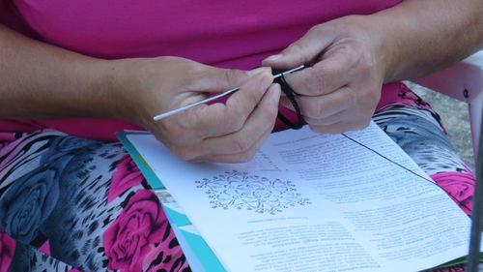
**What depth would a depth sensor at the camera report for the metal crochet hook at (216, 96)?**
About 0.833 m.

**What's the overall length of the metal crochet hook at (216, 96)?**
About 0.123 m.

